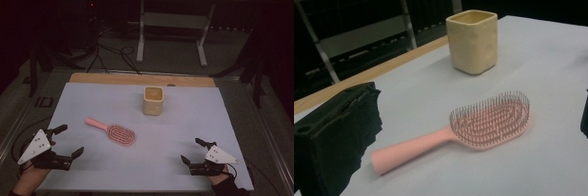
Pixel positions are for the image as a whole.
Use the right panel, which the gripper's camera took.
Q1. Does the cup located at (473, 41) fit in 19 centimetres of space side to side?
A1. Yes.

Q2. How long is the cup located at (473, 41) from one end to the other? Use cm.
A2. 14.0 centimetres.

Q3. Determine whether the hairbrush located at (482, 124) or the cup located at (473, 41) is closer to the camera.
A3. The hairbrush.

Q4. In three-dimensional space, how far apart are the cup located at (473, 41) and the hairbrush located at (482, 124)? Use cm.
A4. 16.2 centimetres.

